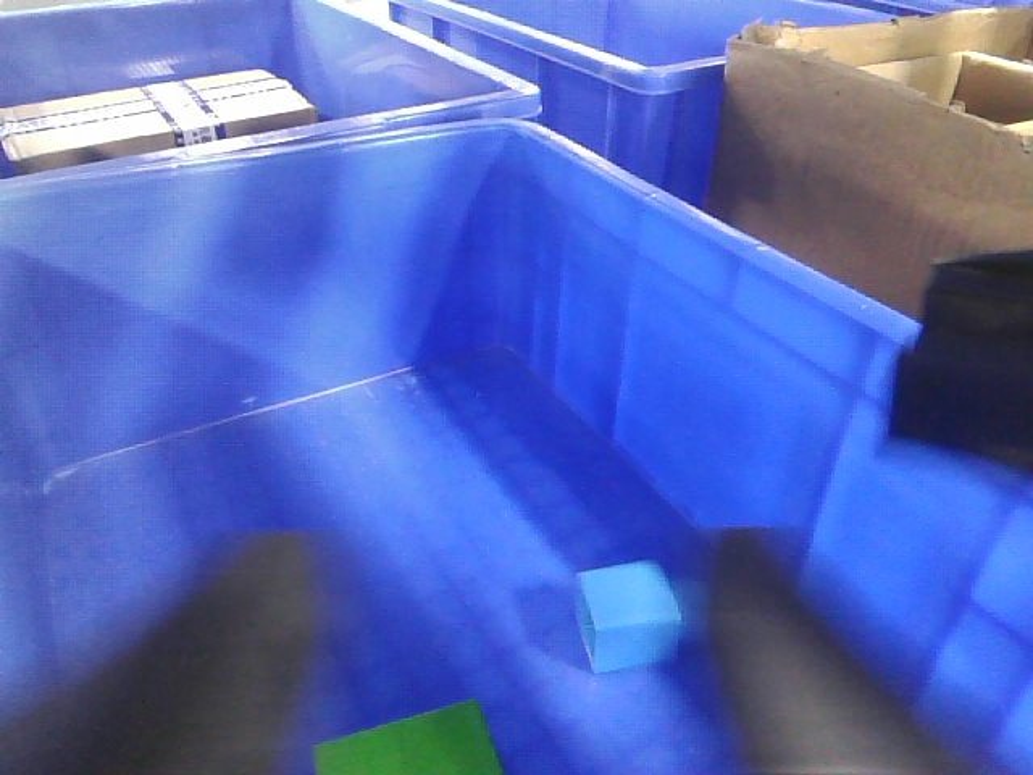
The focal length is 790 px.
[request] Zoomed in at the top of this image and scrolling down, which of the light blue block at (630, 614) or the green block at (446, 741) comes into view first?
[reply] the light blue block
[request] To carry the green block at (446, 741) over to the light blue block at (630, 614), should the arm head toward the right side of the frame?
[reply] yes
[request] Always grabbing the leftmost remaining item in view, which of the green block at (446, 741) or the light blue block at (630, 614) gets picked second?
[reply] the light blue block
